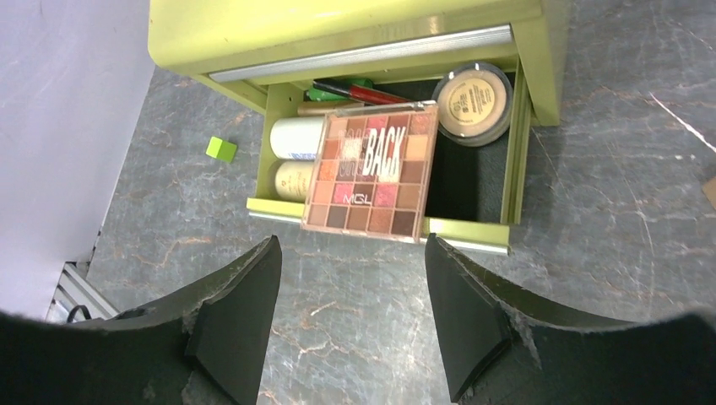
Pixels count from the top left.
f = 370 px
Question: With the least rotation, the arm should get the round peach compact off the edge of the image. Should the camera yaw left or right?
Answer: left

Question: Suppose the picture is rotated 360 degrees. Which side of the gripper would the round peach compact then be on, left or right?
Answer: right

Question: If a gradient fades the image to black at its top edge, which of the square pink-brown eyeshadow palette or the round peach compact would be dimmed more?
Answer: the round peach compact

